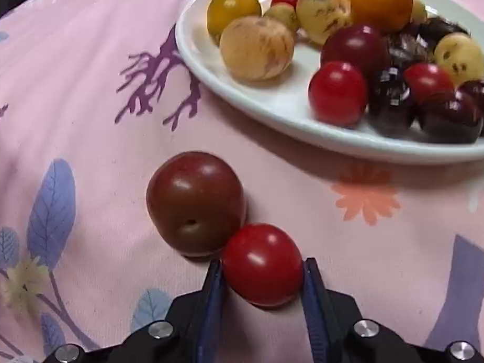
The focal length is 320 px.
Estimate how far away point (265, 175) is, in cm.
15.2
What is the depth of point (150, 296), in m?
0.122
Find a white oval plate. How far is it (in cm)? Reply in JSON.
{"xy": [279, 113], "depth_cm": 12.9}
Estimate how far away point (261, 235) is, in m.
0.115
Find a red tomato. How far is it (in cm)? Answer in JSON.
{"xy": [261, 260], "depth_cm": 10.9}
